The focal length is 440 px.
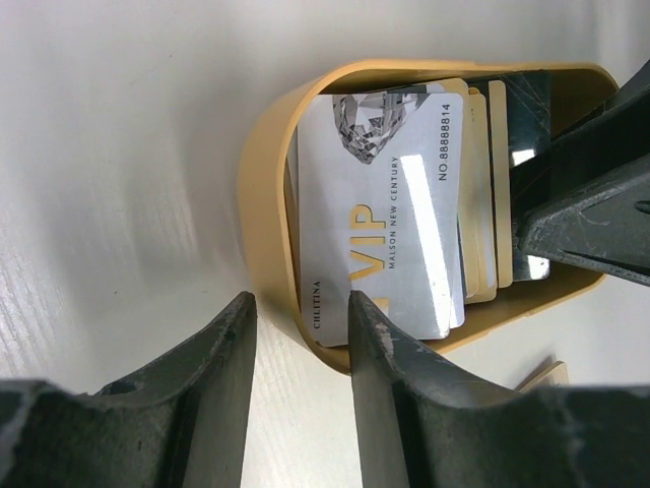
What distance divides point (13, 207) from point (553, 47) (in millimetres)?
264

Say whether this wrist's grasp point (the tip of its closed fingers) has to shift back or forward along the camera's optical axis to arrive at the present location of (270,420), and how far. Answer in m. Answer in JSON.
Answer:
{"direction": "forward", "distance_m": 0.026}

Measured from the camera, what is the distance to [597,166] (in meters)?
0.180

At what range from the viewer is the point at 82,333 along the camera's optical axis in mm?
136

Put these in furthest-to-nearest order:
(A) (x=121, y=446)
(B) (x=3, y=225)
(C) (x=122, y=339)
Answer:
(C) (x=122, y=339), (B) (x=3, y=225), (A) (x=121, y=446)

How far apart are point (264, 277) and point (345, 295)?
2.9 cm

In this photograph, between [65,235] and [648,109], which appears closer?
[65,235]

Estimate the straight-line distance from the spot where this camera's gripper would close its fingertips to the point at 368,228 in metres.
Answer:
0.033

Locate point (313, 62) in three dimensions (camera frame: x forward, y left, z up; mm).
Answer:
(169, 5, 70)

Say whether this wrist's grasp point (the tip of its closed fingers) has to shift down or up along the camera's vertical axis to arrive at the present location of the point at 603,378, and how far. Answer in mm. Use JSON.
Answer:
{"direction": "down", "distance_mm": 74}

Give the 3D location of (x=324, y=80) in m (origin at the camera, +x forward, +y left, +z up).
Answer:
(0.128, 0.000, 0.048)

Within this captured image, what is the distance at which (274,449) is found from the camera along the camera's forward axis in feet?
0.582

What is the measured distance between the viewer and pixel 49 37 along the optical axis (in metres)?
0.123

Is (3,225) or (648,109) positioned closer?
(3,225)

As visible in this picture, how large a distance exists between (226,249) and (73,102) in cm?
6.7

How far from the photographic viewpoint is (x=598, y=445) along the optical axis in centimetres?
3.1

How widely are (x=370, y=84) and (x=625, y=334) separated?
28.3 cm

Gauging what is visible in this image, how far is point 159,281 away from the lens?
14.7cm

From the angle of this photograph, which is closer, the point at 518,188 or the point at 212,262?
the point at 212,262

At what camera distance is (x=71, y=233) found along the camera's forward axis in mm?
132

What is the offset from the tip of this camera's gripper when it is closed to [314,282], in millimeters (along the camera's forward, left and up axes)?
(-4, -5, 6)

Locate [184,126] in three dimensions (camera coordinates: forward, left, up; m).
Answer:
(0.146, 0.048, 0.040)

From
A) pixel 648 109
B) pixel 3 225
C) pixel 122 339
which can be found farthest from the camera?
pixel 648 109

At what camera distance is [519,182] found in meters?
0.181

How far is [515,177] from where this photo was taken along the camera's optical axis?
0.589 ft

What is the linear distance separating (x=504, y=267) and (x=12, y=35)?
0.610 ft

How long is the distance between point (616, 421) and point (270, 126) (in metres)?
0.118
